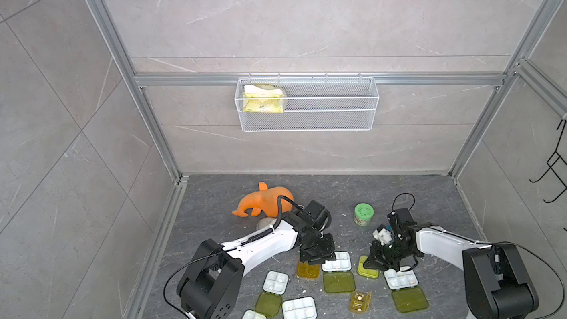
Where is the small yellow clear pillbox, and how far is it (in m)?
(360, 300), 0.884 m
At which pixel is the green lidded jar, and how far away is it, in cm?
(363, 213), 104.3 cm
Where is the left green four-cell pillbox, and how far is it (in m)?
(274, 285), 0.911 m
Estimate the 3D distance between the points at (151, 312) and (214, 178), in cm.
55.8
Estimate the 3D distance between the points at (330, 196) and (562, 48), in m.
0.786
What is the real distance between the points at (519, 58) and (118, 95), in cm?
121.9
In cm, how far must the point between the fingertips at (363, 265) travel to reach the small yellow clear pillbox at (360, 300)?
11.0
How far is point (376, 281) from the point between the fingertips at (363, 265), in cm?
6.6
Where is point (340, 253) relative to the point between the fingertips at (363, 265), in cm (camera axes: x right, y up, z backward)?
-6.8, 3.2, -4.3
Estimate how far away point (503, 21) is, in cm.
82.1
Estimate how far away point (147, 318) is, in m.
0.865
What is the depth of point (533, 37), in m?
0.831
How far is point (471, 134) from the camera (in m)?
1.109
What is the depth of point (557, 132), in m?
0.748
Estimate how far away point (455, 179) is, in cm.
127.3
